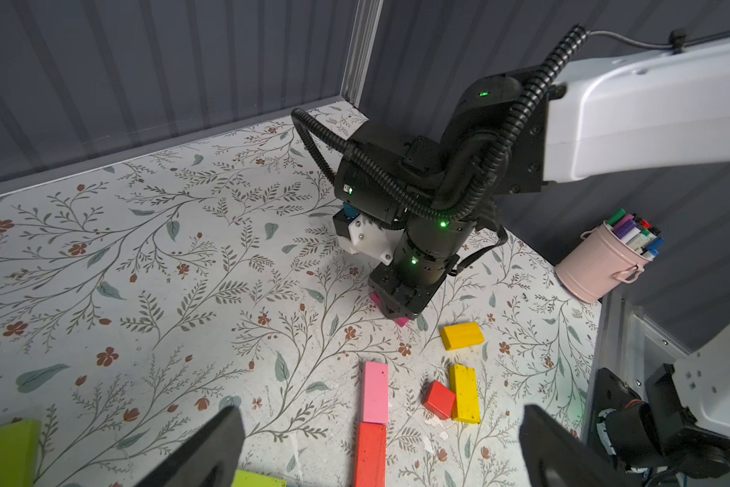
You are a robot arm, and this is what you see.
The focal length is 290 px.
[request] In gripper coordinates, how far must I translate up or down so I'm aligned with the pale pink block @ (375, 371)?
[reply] 0.175 m down
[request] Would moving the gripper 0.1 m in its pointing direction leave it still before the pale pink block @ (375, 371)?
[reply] yep
